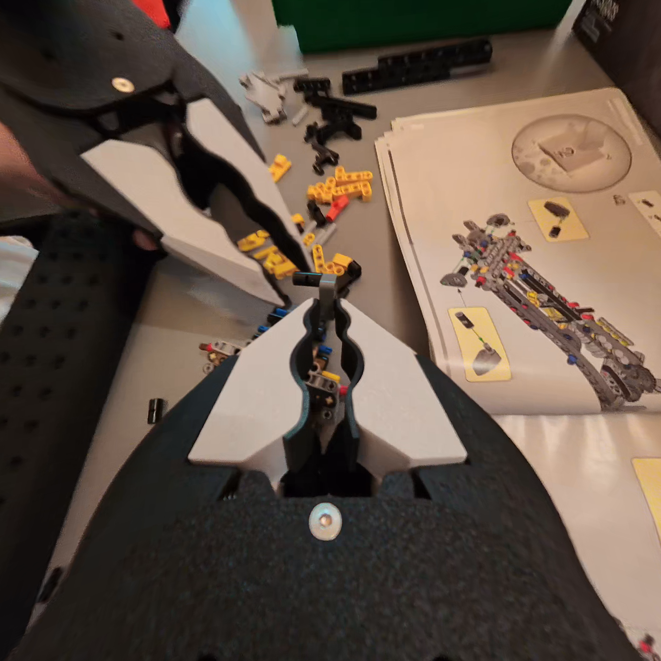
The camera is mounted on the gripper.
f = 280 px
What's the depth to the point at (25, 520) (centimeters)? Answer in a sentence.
In this image, the depth of the point at (25, 520) is roughly 16.4 cm.

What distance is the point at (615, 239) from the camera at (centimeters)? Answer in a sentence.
The point at (615, 239) has a depth from the camera of 18.9 cm.

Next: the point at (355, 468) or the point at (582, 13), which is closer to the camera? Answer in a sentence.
Between the point at (355, 468) and the point at (582, 13), the one closer to the camera is the point at (355, 468).

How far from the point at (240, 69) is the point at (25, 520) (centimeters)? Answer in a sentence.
As the crow flies, the point at (25, 520) to the point at (240, 69) is 45.2 cm.

